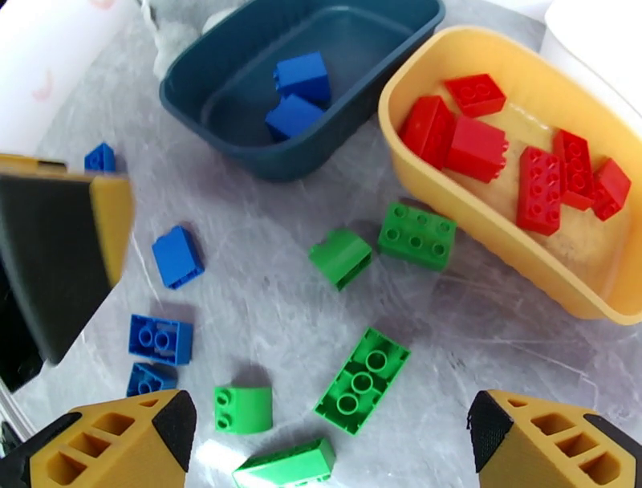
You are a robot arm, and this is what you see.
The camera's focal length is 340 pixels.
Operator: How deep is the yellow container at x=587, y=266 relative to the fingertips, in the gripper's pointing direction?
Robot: 4.7 inches
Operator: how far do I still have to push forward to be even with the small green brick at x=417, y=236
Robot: 5.3 inches
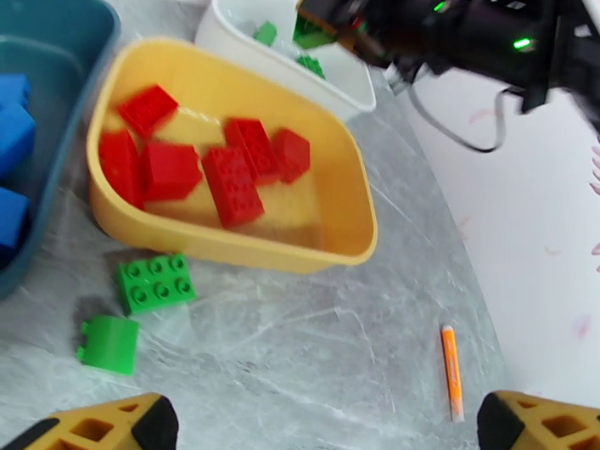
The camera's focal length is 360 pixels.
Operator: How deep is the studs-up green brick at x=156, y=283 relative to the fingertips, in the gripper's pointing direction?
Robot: 4.4 inches
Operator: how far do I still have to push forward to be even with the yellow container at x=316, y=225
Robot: 10.3 inches
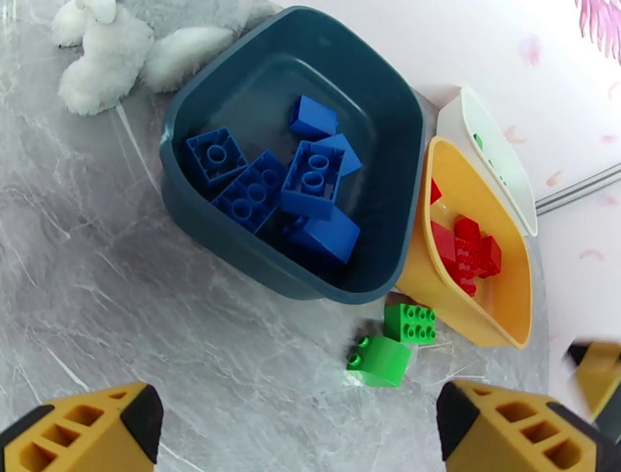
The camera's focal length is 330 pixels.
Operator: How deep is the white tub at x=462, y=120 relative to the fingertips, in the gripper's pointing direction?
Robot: 13.0 inches
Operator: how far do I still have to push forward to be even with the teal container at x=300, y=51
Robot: 11.0 inches
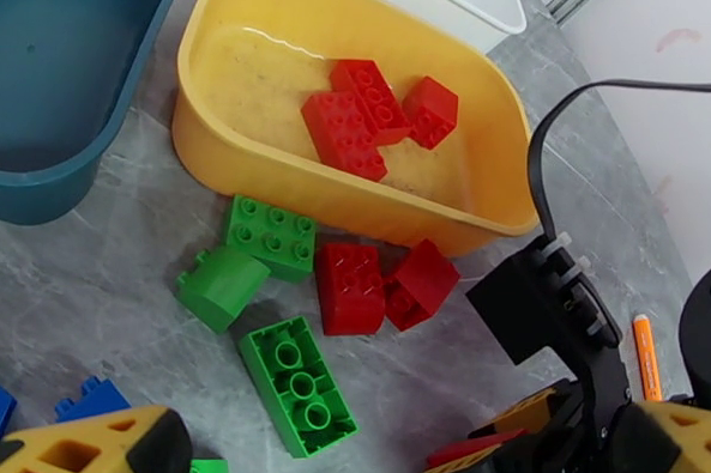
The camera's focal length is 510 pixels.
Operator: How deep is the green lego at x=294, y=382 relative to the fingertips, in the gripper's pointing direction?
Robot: 4.0 inches
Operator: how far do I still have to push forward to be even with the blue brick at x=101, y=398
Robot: 1.7 inches
